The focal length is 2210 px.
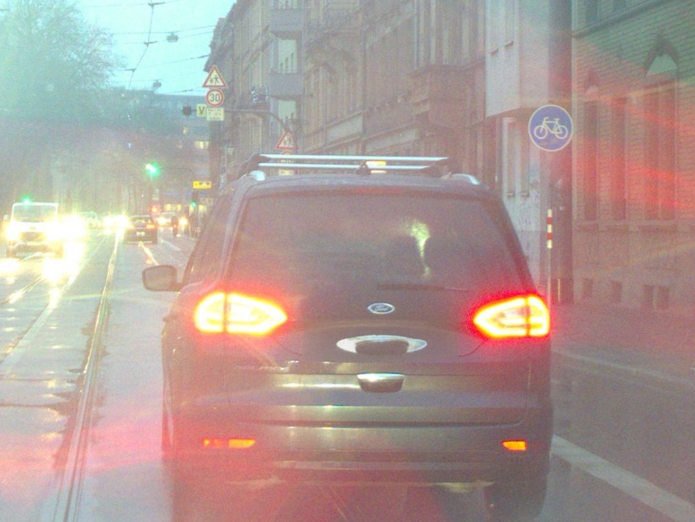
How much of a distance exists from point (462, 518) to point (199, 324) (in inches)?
55.4

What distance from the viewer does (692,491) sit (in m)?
9.50

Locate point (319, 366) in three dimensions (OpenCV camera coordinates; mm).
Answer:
(-122, 453, 9579)

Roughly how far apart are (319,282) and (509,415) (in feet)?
3.31

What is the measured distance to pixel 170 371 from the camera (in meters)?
9.65

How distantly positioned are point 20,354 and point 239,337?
96 centimetres

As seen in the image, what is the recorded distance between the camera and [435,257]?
9660 millimetres

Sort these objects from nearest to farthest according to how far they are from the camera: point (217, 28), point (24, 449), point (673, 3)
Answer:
1. point (24, 449)
2. point (673, 3)
3. point (217, 28)

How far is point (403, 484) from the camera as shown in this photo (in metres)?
9.64

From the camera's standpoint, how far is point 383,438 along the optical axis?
958 centimetres

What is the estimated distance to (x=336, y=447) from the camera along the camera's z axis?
955 centimetres

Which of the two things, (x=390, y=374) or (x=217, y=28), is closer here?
(x=390, y=374)

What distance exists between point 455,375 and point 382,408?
0.37 meters

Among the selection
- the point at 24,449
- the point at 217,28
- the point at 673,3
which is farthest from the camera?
the point at 217,28

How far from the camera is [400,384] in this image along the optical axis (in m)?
9.62

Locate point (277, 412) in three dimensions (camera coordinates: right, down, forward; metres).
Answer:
(-0.31, 0.66, 9.66)

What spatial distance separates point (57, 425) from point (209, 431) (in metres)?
0.66

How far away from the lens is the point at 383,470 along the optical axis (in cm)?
960

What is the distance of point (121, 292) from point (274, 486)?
1.06 metres

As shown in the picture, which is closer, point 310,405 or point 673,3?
point 310,405

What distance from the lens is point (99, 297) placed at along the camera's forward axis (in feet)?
31.1

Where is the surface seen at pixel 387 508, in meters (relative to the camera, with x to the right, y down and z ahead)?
(0.17, 1.07, 9.66)

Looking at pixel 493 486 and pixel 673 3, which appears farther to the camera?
pixel 673 3
